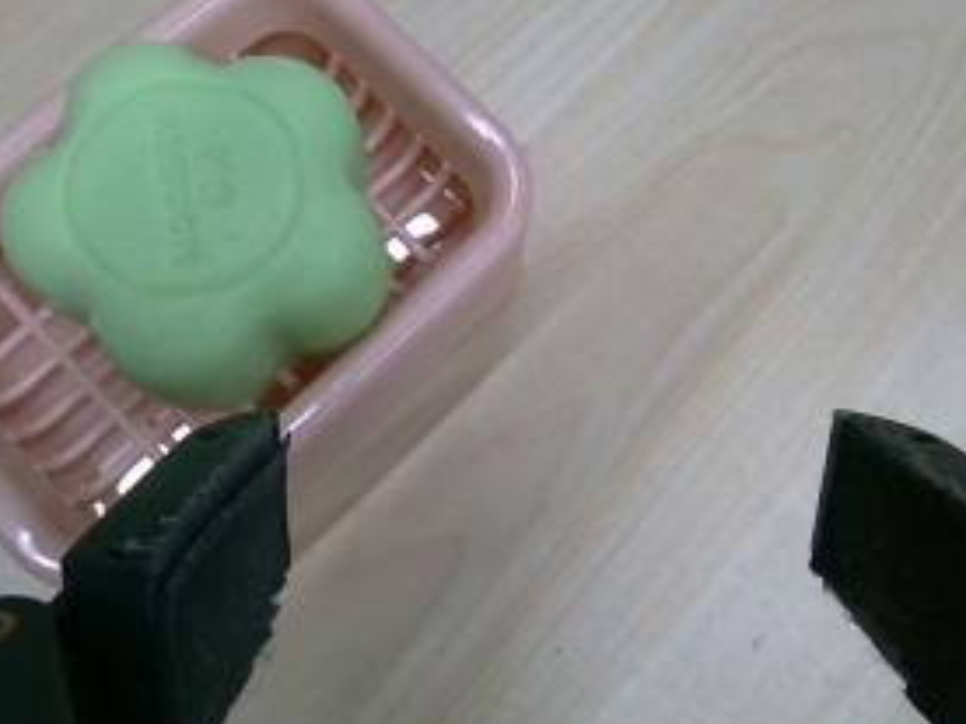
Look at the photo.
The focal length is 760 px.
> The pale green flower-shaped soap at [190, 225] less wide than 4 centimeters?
no
